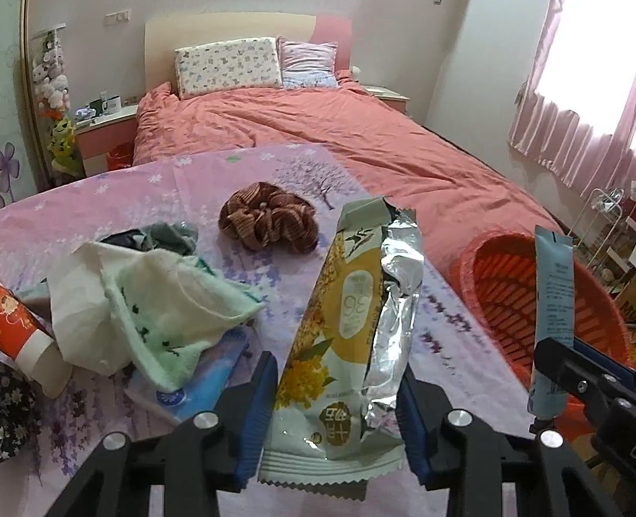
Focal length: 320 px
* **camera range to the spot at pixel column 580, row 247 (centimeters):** 165.7
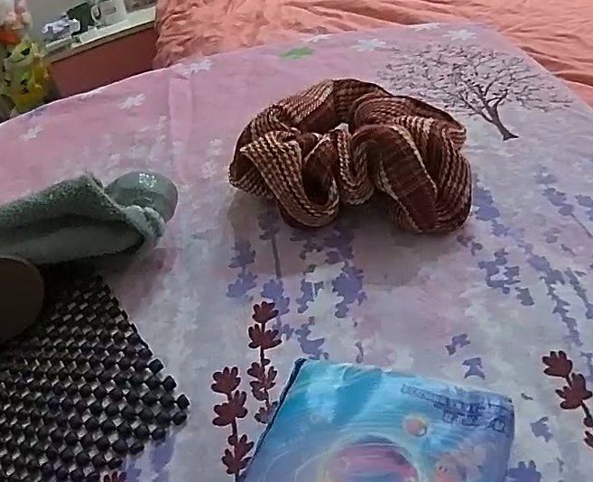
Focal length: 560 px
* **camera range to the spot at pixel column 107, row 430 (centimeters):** 14.4
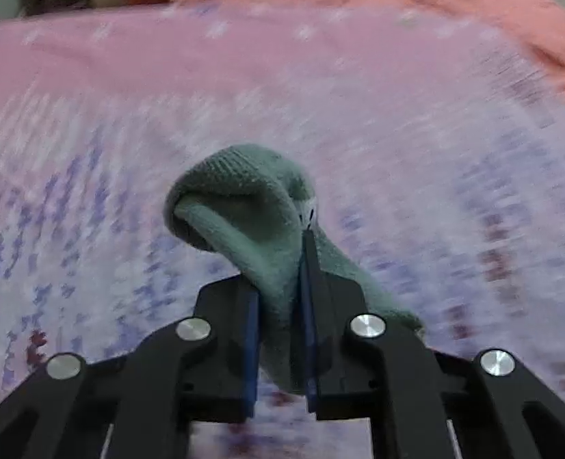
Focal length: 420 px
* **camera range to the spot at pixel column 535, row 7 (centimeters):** 110.0
